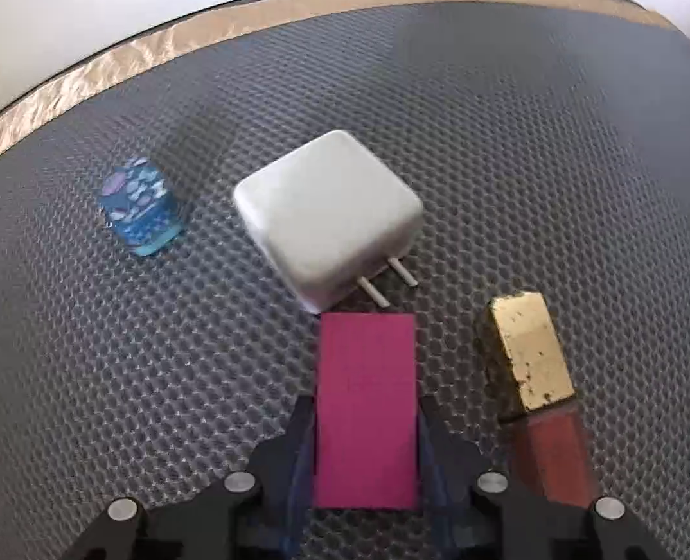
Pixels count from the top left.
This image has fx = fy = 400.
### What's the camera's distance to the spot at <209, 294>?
Roughly 5.4 in from the viewpoint.

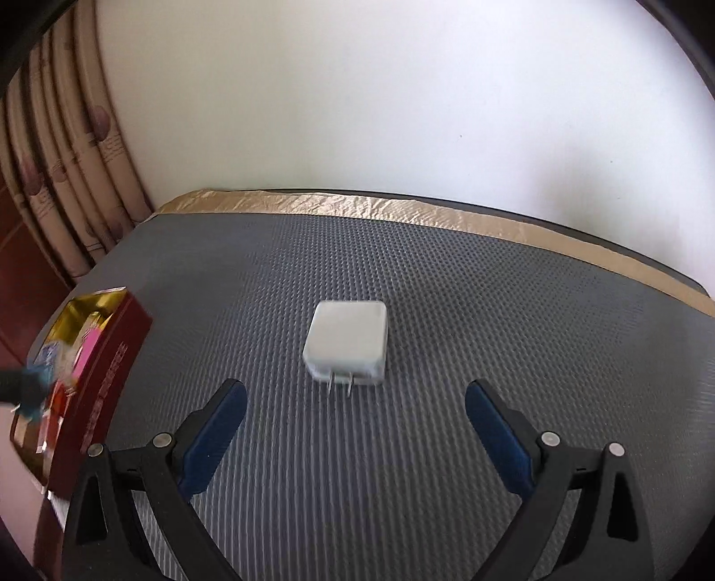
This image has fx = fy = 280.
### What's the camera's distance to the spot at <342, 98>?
Roughly 11.6 in from the viewpoint.

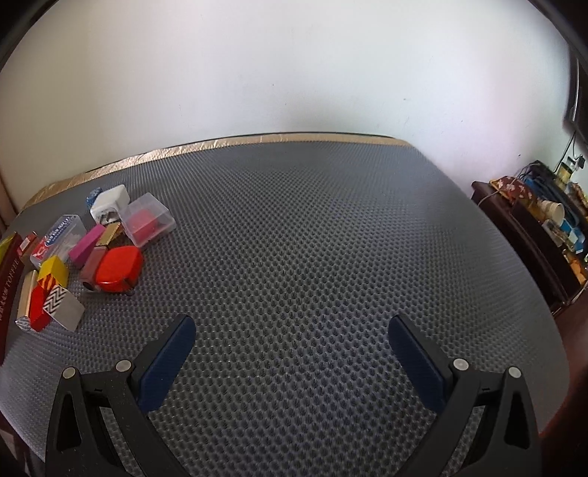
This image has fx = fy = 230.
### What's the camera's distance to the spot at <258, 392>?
Roughly 4.9 in from the viewpoint.

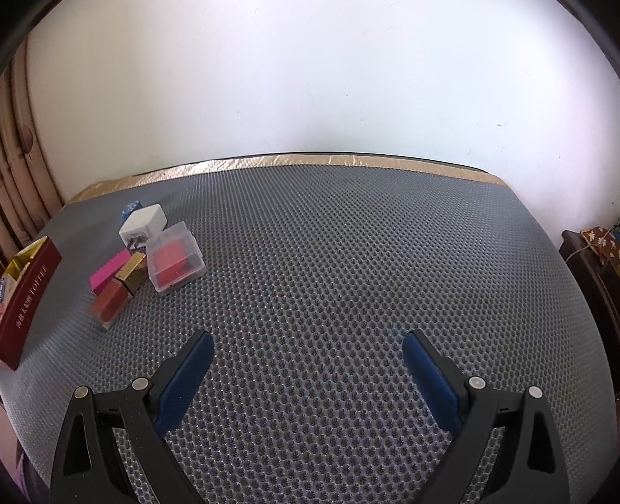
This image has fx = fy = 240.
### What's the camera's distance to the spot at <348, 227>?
Roughly 9.2 in from the viewpoint.

